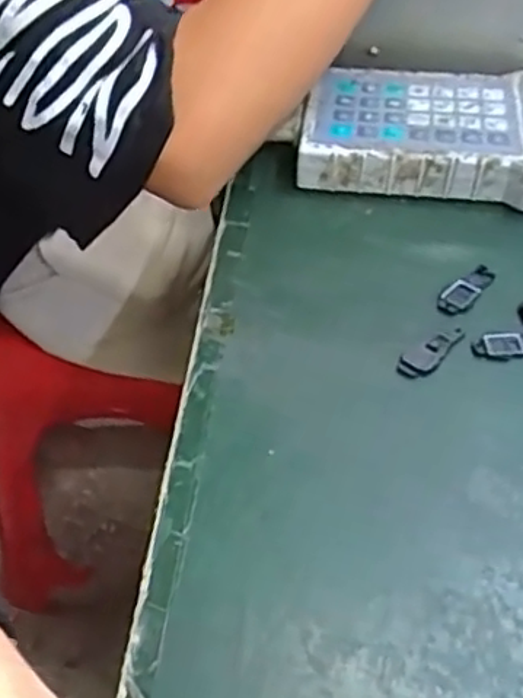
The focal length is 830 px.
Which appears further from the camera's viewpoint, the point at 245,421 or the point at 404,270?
the point at 404,270

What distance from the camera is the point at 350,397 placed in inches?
15.44

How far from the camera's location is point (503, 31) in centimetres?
53.1

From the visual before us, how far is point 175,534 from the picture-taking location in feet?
1.116

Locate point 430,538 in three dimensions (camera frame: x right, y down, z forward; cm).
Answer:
(6.9, 7.9, 34.4)

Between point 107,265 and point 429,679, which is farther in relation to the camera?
point 107,265

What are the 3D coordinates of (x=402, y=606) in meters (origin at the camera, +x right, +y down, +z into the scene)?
(0.054, 0.101, 0.322)

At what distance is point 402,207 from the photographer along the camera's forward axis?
19.26 inches

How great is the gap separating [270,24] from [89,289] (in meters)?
0.304

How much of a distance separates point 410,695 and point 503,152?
1.010ft

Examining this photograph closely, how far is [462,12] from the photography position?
0.527 m

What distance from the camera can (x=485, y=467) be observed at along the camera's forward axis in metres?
0.369

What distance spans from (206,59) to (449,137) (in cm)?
14.5

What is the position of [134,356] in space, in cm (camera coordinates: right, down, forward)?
(-11.6, 0.8, 73.9)

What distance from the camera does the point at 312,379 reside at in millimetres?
399

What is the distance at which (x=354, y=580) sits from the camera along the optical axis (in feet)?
1.084

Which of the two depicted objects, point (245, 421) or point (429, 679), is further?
point (245, 421)

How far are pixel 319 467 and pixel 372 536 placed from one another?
3.9cm

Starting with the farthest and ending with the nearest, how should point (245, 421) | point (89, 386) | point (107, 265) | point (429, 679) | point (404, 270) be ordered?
1. point (89, 386)
2. point (107, 265)
3. point (404, 270)
4. point (245, 421)
5. point (429, 679)

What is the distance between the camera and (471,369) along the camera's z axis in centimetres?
40.7

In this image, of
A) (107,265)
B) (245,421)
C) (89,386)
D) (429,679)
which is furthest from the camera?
(89,386)

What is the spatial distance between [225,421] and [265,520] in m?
0.055

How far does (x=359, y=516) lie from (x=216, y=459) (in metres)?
0.067
